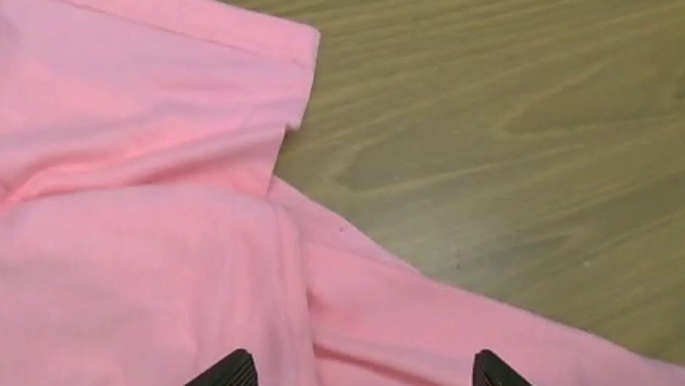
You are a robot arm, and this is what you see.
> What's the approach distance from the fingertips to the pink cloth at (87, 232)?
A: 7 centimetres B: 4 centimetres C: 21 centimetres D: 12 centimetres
D
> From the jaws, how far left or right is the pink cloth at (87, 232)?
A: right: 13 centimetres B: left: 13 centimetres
B
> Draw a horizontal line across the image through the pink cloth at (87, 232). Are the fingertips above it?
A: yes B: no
B
